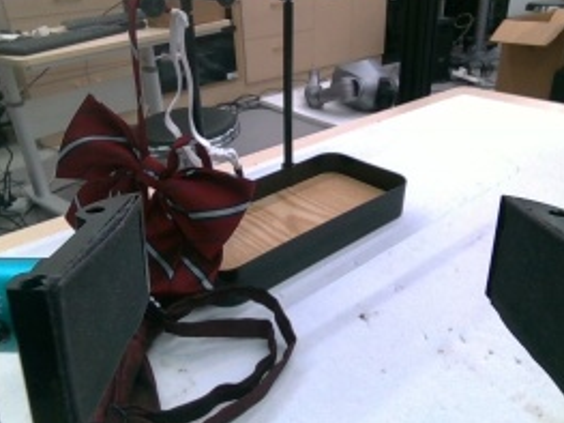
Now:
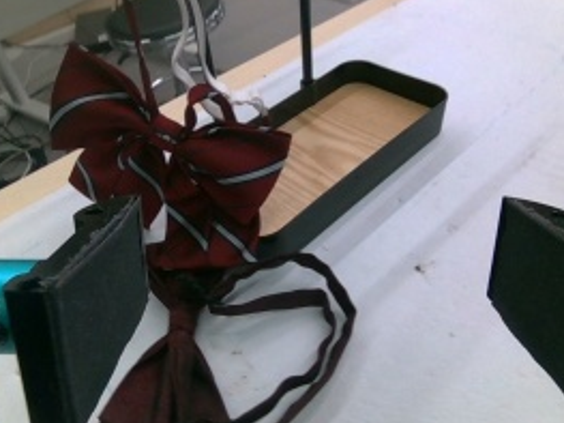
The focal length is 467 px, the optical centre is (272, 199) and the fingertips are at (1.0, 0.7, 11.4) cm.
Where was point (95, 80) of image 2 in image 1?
[101, 124]
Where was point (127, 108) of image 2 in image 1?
[123, 148]
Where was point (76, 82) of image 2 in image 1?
[85, 125]
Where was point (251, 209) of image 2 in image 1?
[216, 244]
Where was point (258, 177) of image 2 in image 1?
[224, 214]
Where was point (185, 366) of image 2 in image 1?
[130, 368]
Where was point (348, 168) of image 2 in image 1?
[309, 228]
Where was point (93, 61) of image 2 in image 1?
[102, 109]
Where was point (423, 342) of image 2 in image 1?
[356, 375]
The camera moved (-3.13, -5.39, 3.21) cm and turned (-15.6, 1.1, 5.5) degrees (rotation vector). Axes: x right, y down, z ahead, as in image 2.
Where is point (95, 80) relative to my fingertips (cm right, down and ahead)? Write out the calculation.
In image 1: (101, 124)
Lens distortion: small
With the camera's turn undone = (101, 124) rotated by (15.6, -1.1, -5.5) degrees = (63, 3)
Disparity in y = 3 - 80 = -77 px
Pixels from centre = 3 - 199 = -196 px
Depth = (focal length × move down - pixels from centre × move ahead) / disparity = (467 × (-5.39) - (-196) × 3.21) / (-77) = (-2517.13 - (-629.16)) / (-77) = -1887.97 / (-77) = 24.5 cm
Right of the camera = (x - centre x) × depth / focal length = (95 - 272) × 24.5 / 467 = -9.3 cm
Down from the camera = (y - centre y) × depth / focal length = (80 - 199) × 24.5 / 467 = -6.2 cm
Offset = (right, down, depth) - fingertips = (-9.3, -6.2, 24.5) - (1.0, 0.7, 11.4) = (-10.3, -6.9, 13.1) cm
Between the fingers? no
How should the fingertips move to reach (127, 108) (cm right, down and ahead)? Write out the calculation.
In image 1: (123, 148)
Lens distortion: small
With the camera's turn undone = (123, 148) rotated by (15.6, -1.1, -5.5) degrees = (92, 28)
Disparity in y = 28 - 108 = -80 px
Pixels from centre = 28 - 199 = -171 px
Depth = (focal length × move down - pixels from centre × move ahead) / disparity = (467 × (-5.39) - (-171) × 3.21) / (-80) = (-2517.13 - (-548.91)) / (-80) = -1968.22 / (-80) = 24.6 cm
Right of the camera = (x - centre x) × depth / focal length = (127 - 272) × 24.6 / 467 = -7.6 cm
Down from the camera = (y - centre y) × depth / focal length = (108 - 199) × 24.6 / 467 = -4.8 cm
Offset = (right, down, depth) - fingertips = (-7.6, -4.8, 24.6) - (1.0, 0.7, 11.4) = (-8.6, -5.5, 13.2) cm
Between the fingers? no
